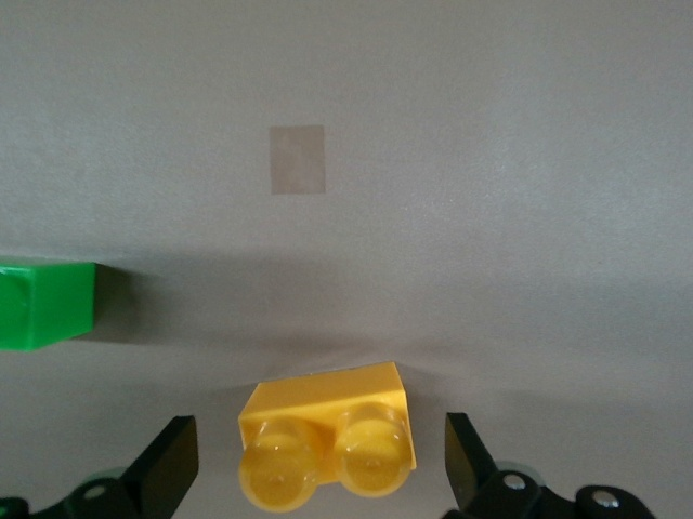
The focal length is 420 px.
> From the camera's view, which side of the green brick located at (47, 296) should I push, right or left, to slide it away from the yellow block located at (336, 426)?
right
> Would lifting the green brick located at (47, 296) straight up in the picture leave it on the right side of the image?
no
